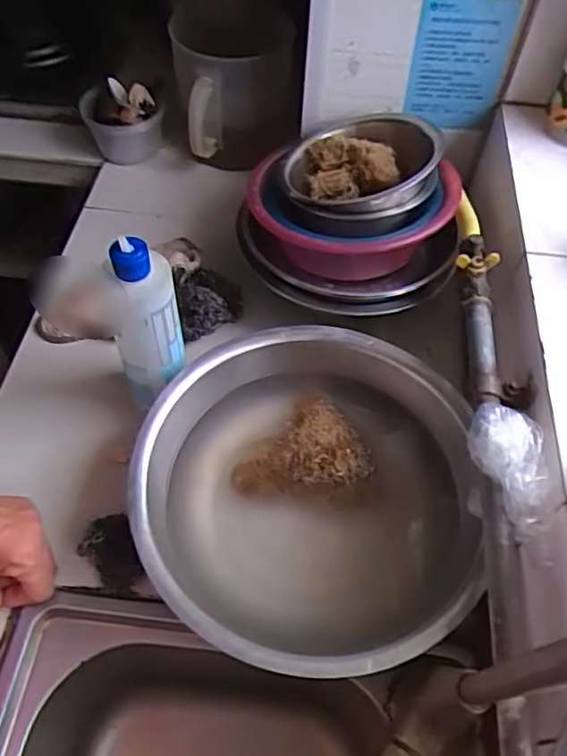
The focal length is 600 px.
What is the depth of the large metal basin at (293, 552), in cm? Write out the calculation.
Endpoints: (126, 501), (478, 501)
Real size ≈ 33.0 cm
Apparent size = 478 − 126 = 352 px
Distance = focal length × real size / apparent size = 600 × 33.0 / 352 = 56.2 cm
